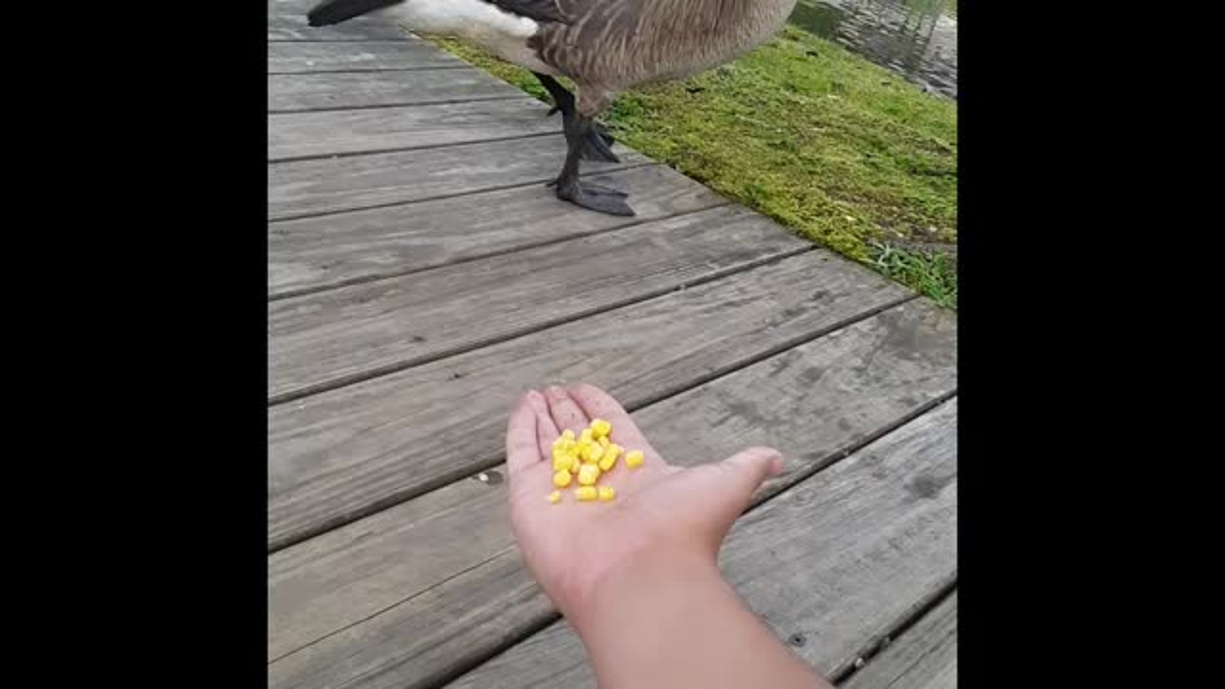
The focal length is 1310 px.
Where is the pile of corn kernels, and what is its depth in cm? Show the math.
Pixel: (588, 462)
Opposite edges: (550, 494), (615, 443)
Size in the image = √((615 - 550)² + (494 - 443)²) = 83 px
Actual size ≈ 4.6 cm
Distance from the camera = focal length × actual size / size in the image = 1310 × 4.6 / 83 = 72.6 cm
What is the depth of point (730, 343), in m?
1.076
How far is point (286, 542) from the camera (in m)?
0.775
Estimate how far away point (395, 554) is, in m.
0.785
